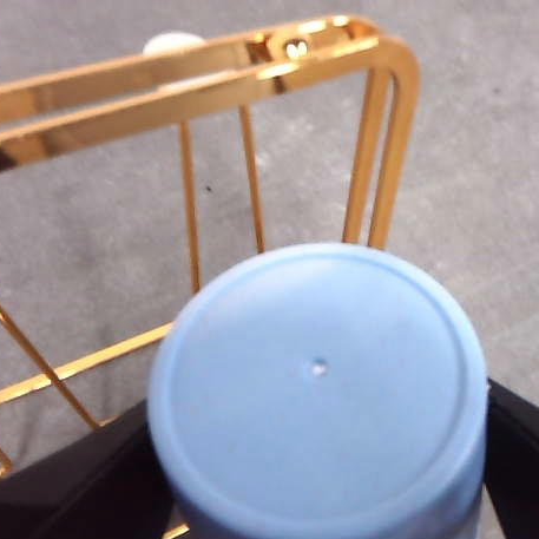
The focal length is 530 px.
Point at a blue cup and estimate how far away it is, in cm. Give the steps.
Position in the image: (317, 386)
Edges: (149, 405), (486, 405)
Size in pixels = 486 - 149 = 337 px
Actual size ≈ 5.6 cm
Distance from the camera = focal length * actual size / size in pixels = 530 * 5.6 / 337 = 8.8 cm
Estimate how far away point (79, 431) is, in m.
0.24
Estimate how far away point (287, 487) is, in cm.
8.0
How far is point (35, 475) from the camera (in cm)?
8.5
